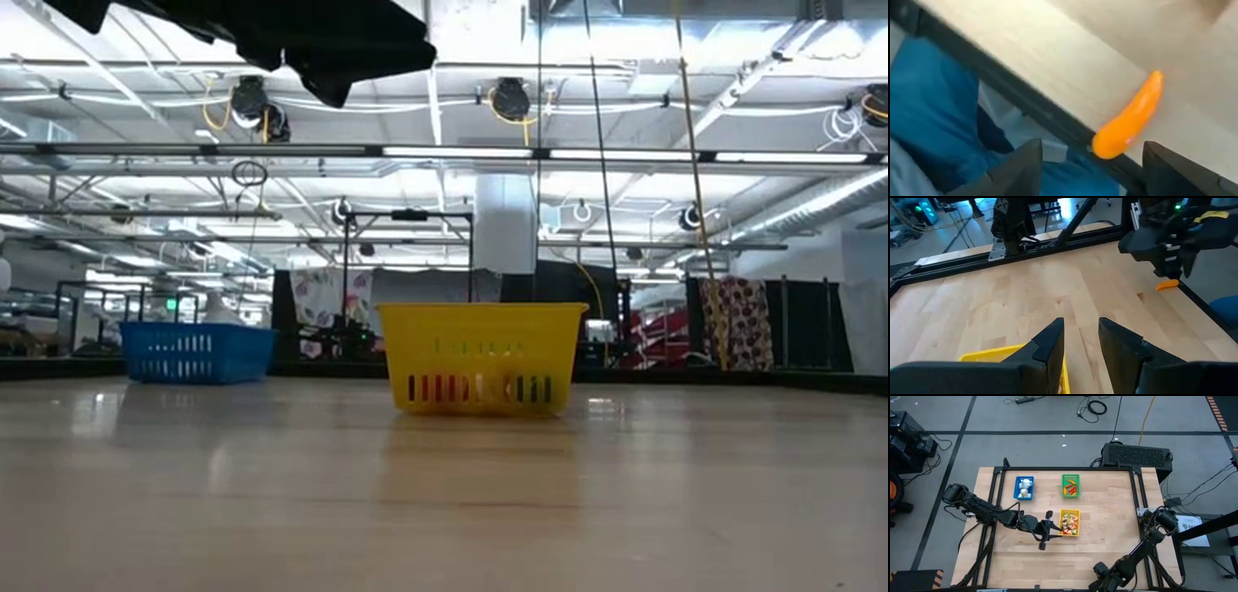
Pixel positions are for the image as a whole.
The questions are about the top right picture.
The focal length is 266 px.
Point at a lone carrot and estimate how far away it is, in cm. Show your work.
Location: (1129, 116)
Opposite edges: (1098, 156), (1163, 84)
Size in pixels = sqrt((1163 - 1098)**2 + (156 - 84)**2) = 97 px
Actual size ~ 4.7 cm
Distance = focal length * actual size / size in pixels = 266 * 4.7 / 97 = 12.9 cm
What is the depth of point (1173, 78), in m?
0.115
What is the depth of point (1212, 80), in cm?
11.0
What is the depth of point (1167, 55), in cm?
11.2
